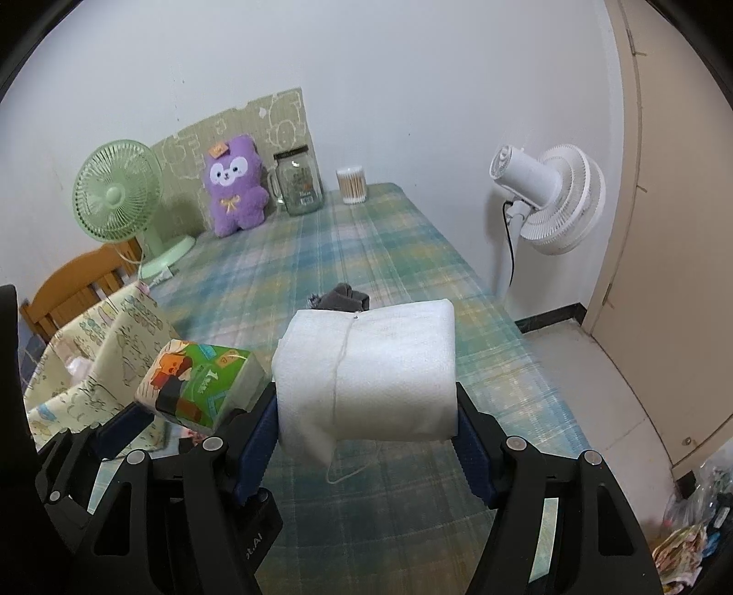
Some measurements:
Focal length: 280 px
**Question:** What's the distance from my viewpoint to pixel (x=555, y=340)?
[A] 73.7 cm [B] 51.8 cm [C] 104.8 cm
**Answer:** C

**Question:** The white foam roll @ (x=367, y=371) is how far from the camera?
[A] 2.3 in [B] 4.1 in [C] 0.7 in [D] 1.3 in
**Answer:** B

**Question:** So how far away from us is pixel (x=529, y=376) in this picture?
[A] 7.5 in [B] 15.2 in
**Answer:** A

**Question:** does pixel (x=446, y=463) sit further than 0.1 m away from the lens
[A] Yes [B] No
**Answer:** A

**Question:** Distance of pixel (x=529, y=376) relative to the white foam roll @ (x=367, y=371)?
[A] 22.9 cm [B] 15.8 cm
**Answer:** B

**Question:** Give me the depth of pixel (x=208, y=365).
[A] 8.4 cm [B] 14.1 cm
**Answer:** B

